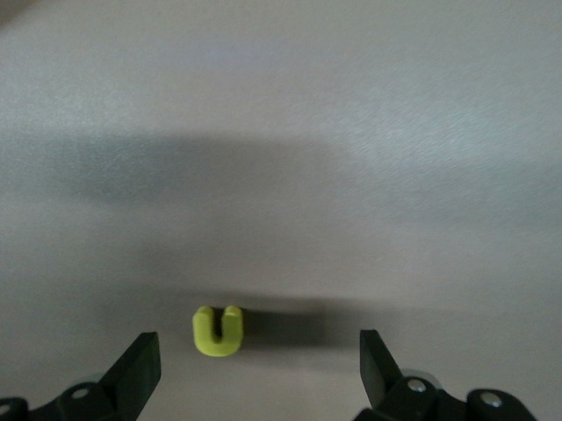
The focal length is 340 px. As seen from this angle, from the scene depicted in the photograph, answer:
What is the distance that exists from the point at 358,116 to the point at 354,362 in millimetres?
125

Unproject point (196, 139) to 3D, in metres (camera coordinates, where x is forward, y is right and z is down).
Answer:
(0.161, -0.041, -0.034)

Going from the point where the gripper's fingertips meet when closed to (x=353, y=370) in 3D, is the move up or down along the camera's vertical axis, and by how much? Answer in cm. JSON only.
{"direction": "down", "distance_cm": 2.4}

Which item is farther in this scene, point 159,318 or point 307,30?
point 159,318

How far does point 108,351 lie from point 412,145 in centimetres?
18.7

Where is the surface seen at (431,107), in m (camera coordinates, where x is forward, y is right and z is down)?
(0.155, 0.068, -0.048)

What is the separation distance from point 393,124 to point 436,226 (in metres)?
0.053

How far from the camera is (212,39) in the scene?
0.503 ft

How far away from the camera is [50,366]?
7.13 inches

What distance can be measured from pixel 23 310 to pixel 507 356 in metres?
0.253

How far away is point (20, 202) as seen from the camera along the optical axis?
16.8cm

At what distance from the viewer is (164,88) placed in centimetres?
15.7

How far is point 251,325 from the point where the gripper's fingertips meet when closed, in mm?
12

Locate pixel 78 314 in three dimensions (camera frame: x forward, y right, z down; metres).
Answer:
(0.176, -0.107, 0.054)

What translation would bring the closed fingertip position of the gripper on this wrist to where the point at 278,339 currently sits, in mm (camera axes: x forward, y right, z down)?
(12, 9, 7)

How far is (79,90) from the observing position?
159 millimetres

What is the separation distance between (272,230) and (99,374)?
123mm

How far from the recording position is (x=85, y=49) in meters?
0.156

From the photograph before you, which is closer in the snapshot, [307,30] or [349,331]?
[307,30]

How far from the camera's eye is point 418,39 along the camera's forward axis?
151mm

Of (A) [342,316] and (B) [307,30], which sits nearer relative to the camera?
(B) [307,30]

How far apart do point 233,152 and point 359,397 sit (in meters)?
0.144

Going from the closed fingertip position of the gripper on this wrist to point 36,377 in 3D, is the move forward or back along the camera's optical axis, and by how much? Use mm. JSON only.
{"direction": "forward", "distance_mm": 19}

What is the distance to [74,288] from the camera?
0.571 ft

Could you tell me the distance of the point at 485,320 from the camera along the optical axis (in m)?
0.171
